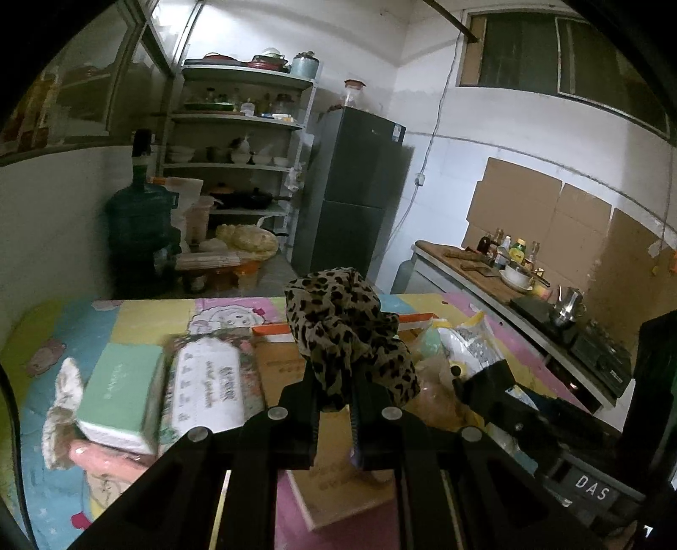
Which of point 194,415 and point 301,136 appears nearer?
point 194,415

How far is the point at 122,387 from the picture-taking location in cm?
13.9

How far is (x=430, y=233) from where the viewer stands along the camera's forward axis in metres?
1.89

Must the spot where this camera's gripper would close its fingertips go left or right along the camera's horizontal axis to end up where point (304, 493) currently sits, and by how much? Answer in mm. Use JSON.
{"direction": "left", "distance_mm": 26}

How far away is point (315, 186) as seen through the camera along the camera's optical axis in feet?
6.28

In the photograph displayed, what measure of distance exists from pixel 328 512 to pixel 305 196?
219.4cm

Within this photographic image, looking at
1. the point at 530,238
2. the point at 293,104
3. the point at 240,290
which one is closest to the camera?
the point at 240,290

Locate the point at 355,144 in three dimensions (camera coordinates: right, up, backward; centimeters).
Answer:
(13.9, 108.2, -163.9)

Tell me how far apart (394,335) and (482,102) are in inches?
80.43

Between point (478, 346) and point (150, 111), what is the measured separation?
6.708 feet

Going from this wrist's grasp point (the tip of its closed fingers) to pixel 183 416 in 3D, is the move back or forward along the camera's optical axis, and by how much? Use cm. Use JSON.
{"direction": "forward", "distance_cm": 1.9}

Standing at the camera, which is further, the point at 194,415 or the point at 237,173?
the point at 237,173

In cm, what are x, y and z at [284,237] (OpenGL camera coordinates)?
(-43.5, 48.1, -210.4)

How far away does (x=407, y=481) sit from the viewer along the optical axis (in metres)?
0.05

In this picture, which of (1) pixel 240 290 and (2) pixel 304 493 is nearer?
(2) pixel 304 493

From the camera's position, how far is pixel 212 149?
4.967ft

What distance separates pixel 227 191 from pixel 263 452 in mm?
2005

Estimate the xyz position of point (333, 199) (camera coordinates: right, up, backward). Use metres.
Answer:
(-0.023, 0.710, -1.838)

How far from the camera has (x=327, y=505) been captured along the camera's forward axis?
6.32 inches

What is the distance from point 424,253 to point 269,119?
1.41 meters

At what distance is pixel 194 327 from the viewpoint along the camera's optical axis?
0.32m

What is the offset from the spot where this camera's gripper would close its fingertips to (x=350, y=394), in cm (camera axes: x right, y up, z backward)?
(0.6, -0.5, 3.0)

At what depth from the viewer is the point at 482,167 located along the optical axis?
1385mm

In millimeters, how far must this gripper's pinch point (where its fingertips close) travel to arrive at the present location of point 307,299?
36

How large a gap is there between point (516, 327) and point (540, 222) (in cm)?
73.8

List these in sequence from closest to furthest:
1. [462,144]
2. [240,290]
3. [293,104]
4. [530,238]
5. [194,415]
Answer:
[194,415] < [240,290] < [530,238] < [462,144] < [293,104]

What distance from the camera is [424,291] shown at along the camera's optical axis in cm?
128.3
